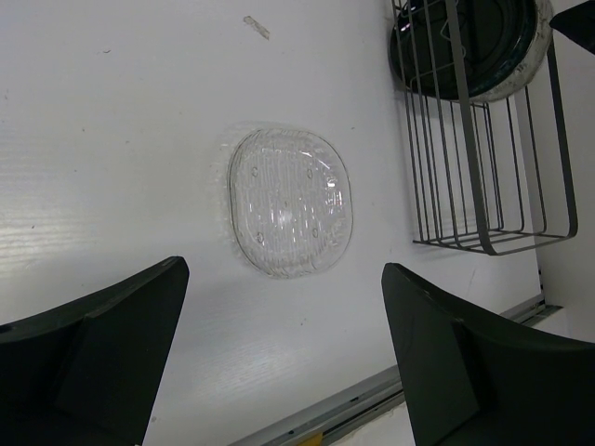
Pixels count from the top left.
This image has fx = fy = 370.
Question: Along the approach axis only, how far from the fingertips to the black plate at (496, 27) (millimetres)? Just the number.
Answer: 348

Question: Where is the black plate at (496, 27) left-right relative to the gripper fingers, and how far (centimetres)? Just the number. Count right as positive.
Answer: 22.6

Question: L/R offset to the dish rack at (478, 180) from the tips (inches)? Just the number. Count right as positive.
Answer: 7.3

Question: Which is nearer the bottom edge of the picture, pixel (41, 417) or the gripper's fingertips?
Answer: pixel (41, 417)

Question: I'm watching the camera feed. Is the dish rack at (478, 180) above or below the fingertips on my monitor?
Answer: above

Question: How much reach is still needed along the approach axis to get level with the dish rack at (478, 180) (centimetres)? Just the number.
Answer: 18.7

